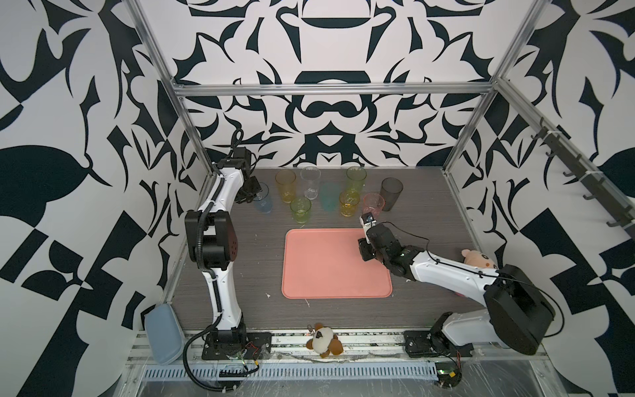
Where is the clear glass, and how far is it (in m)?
(310, 176), 1.038 m
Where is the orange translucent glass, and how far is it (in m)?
(286, 178), 1.016 m
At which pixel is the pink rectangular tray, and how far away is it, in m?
(331, 266), 0.913 m
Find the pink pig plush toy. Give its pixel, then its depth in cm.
(471, 257), 87.7 cm
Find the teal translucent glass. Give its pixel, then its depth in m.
(329, 197), 1.015 m
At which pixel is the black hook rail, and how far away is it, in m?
(604, 195), 0.566 m
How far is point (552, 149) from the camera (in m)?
0.699
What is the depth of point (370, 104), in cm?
103.1
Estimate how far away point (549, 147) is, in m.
0.702
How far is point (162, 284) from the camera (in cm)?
90.4
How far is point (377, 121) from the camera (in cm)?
109.7
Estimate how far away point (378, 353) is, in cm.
74.4
